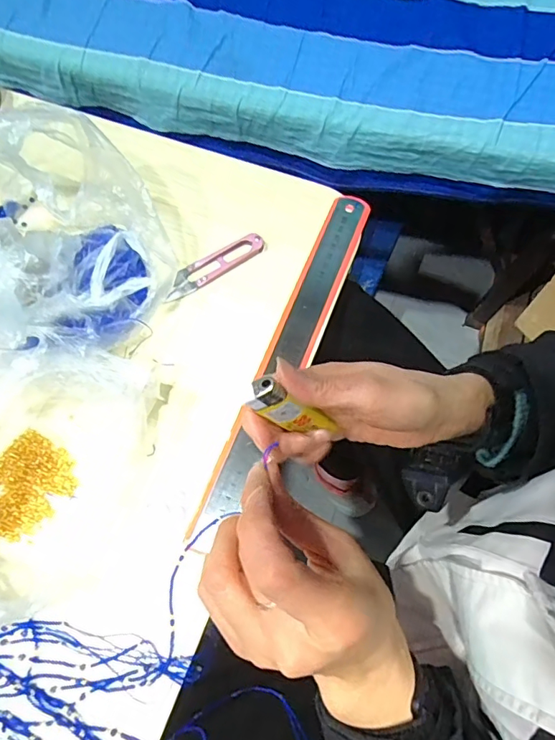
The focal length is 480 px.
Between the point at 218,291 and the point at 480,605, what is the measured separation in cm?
29.6

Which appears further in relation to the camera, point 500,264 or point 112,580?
point 500,264

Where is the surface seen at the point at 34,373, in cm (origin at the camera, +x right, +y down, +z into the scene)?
(-16.5, 0.2, 32.7)

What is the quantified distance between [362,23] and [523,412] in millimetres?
494

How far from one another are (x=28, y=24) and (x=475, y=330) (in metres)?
0.839

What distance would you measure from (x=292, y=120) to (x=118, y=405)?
38.5 cm

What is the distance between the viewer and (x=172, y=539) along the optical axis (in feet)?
1.124

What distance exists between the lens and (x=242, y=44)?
561 millimetres

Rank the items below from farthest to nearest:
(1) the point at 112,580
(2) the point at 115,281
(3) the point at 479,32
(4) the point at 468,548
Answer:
(3) the point at 479,32
(2) the point at 115,281
(1) the point at 112,580
(4) the point at 468,548

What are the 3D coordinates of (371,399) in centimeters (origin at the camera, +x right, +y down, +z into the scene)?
(5.1, 1.6, 25.9)

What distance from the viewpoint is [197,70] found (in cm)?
55.2

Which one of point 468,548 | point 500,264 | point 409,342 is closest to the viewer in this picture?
point 468,548

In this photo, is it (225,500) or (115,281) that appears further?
(115,281)

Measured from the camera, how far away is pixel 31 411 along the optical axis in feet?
1.233

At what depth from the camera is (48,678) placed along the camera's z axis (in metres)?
0.314

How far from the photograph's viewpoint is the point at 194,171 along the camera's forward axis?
456 mm

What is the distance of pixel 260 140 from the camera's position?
58.8 centimetres

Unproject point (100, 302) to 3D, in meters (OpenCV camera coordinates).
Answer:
(-0.138, -0.053, 0.375)

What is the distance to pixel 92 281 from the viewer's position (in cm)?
38.2

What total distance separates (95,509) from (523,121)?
555 millimetres

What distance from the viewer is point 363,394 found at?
259mm

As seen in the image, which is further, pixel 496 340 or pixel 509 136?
pixel 496 340

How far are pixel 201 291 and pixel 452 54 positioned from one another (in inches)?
15.74
